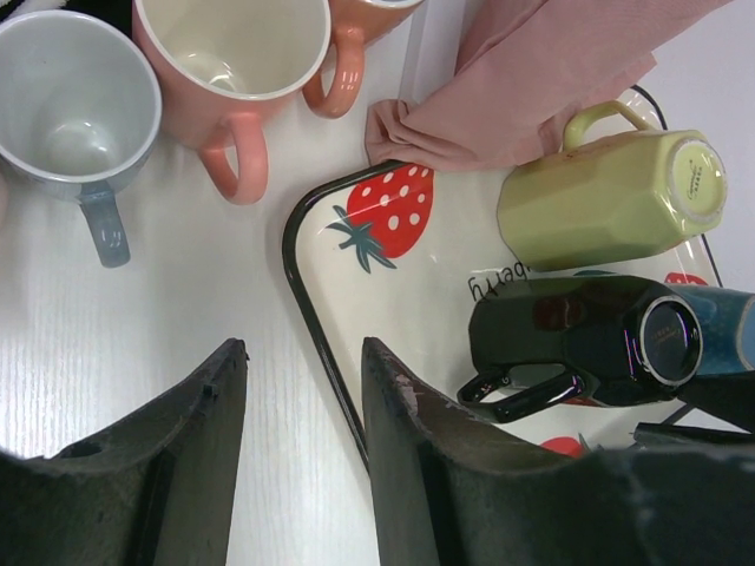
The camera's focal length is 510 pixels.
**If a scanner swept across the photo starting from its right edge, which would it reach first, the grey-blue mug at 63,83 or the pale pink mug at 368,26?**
the pale pink mug

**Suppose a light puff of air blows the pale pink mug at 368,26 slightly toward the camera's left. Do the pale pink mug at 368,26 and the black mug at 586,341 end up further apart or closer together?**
further apart

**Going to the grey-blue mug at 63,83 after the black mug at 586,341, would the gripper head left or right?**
left

